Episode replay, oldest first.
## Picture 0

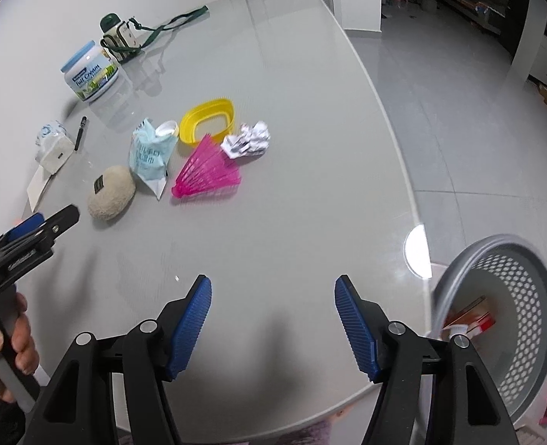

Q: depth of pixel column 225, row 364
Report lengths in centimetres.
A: 17.0 centimeters or so.
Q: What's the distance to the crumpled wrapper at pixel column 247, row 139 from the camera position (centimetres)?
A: Somewhere near 22.7 centimeters.
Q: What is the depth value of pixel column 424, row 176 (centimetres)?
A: Around 96.4 centimeters.
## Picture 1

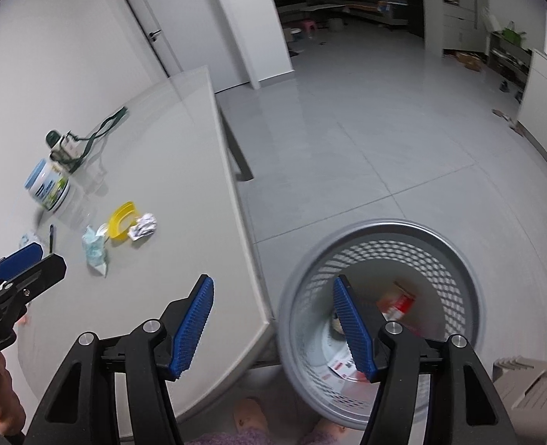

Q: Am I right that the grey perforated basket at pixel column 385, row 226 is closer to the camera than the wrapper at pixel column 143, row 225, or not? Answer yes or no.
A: yes
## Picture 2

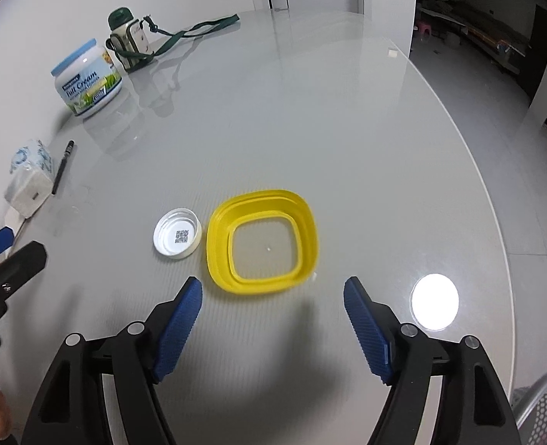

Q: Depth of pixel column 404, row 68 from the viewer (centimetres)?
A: Roughly 27.7 centimeters.
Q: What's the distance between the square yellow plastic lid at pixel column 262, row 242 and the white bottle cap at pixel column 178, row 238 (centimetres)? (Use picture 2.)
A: It comes to 6.9 centimeters.
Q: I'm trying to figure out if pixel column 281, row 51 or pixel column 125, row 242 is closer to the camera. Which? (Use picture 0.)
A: Pixel column 125, row 242 is closest.
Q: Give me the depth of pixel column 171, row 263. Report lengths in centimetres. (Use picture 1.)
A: Close to 30.9 centimeters.
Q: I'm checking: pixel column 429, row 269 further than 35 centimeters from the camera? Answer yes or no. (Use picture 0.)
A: no
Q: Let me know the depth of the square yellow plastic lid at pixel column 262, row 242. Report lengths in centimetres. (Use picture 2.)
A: 16.8 centimeters or so.
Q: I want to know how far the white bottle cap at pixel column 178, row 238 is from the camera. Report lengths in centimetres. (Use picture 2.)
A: About 17.8 centimeters.
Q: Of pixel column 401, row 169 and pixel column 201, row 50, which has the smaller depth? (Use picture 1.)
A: It's pixel column 401, row 169.
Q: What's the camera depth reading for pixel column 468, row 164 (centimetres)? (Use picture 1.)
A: Maybe 106.3 centimeters.
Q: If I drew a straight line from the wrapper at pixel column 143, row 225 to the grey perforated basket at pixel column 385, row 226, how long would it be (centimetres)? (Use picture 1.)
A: 35.9 centimeters or so.
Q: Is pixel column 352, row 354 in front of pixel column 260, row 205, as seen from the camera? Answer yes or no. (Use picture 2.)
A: yes
